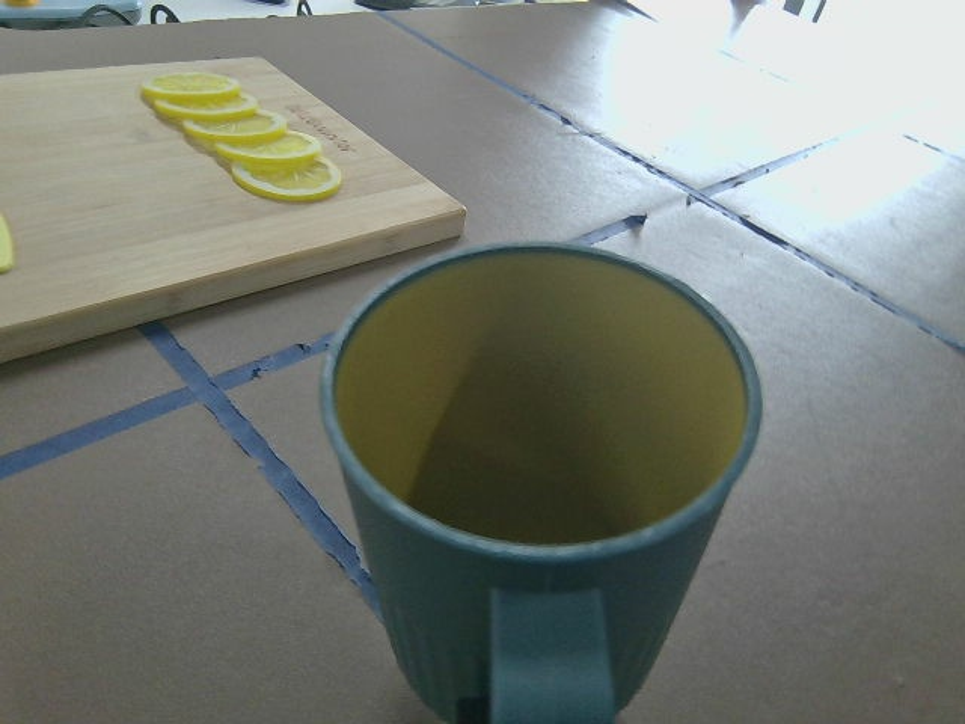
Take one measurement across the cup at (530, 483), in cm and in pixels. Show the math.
True span: about 6.3 cm
Edge pixels: (347, 483), (732, 483)
Span in pixels = 732 - 347 = 385 px
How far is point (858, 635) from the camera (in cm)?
25.8
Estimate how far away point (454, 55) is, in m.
0.658
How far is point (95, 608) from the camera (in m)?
0.208
